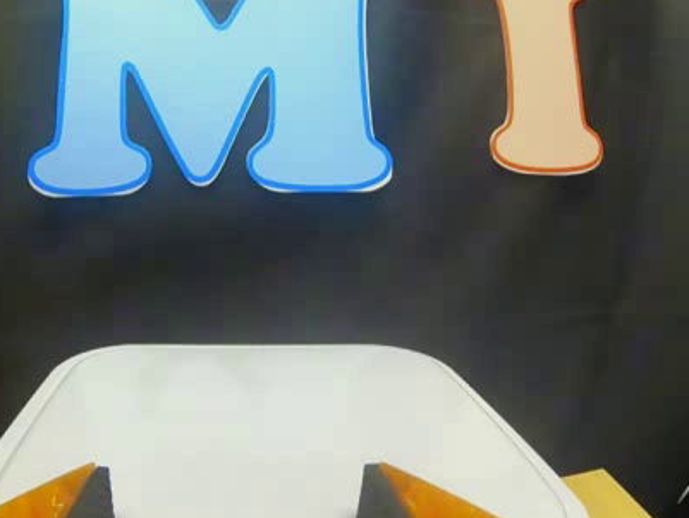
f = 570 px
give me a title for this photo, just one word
letters
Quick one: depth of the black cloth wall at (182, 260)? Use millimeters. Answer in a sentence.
It's 464 millimetres away.
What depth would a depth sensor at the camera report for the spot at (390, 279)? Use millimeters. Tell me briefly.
Roughly 528 millimetres from the viewpoint.
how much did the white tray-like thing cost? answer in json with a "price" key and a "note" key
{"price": null, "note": "can't tell from the photo"}
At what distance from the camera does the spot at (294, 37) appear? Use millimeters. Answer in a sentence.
The spot at (294, 37) sits about 453 millimetres away.
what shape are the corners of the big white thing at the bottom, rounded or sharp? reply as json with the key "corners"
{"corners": "rounded"}
